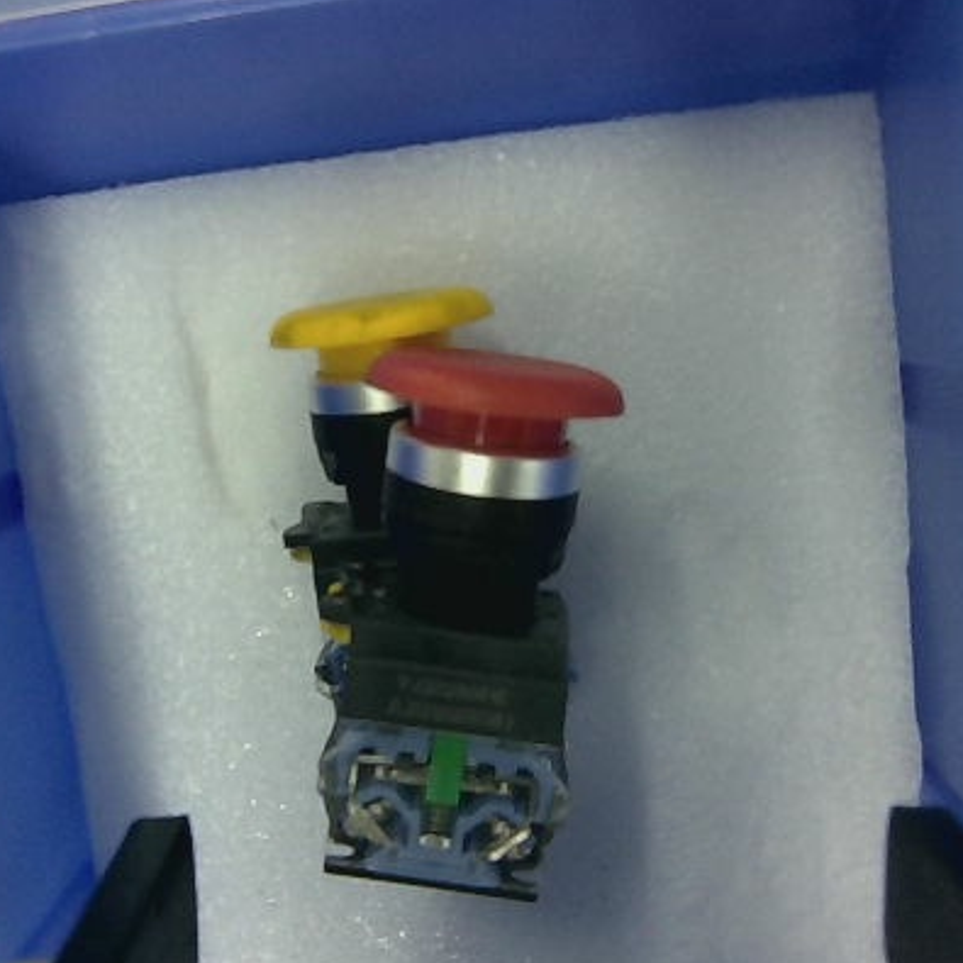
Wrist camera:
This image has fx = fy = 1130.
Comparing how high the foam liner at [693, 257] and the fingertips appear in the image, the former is higher.
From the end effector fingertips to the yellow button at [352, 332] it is 8.2 cm.
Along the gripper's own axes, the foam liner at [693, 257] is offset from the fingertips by 3.4 cm to the right, 8.4 cm up and 6.2 cm forward.
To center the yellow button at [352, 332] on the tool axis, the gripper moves 2.7 cm to the left and 7.1 cm up.
